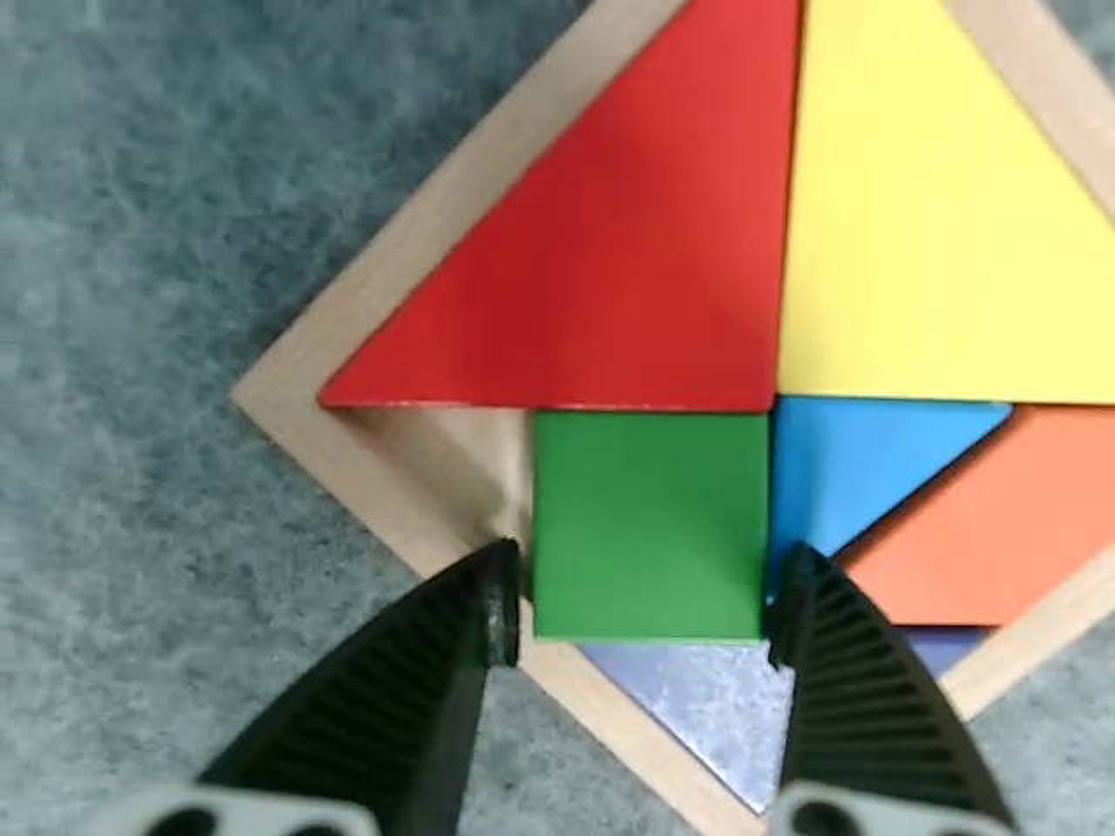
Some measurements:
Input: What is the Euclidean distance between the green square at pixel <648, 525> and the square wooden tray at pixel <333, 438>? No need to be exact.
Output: Just about 2 inches.
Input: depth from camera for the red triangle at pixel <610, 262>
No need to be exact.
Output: 4 inches or so.
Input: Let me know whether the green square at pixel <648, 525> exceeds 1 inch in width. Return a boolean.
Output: true
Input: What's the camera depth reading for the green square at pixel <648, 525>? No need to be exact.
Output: Approximately 5 inches.
